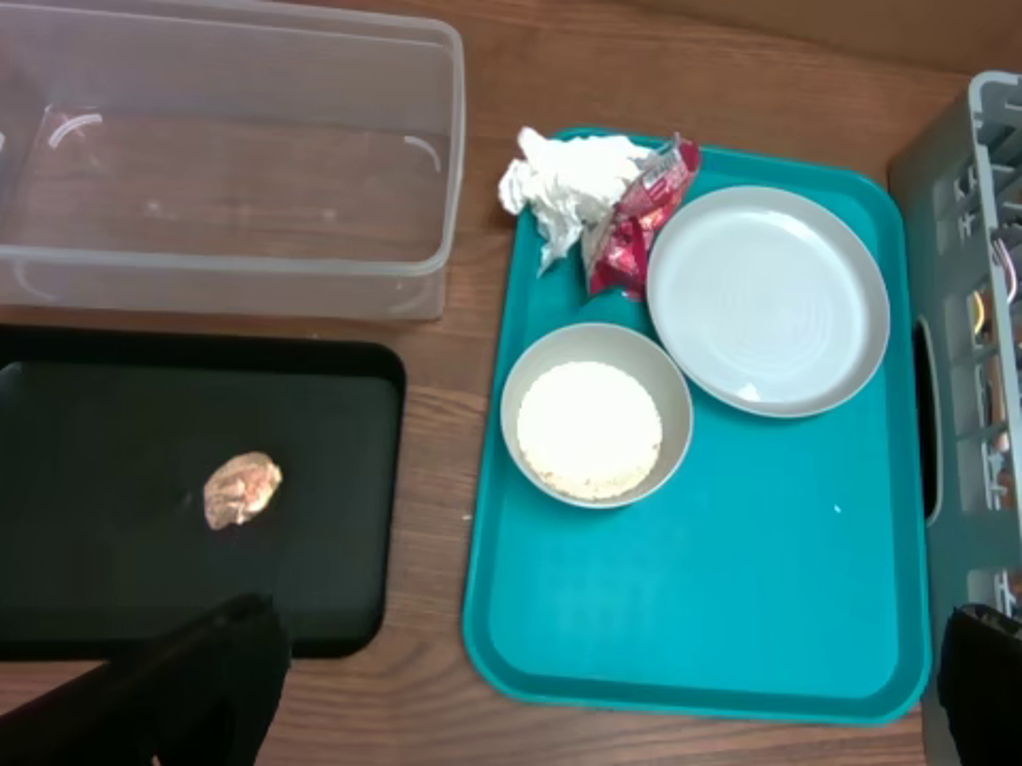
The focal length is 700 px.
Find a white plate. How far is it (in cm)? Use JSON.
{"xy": [767, 294], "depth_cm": 52.8}
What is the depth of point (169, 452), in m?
0.433
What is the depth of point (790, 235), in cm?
54.7
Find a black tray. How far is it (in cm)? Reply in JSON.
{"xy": [90, 418], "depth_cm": 43.3}
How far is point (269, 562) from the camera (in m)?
0.421
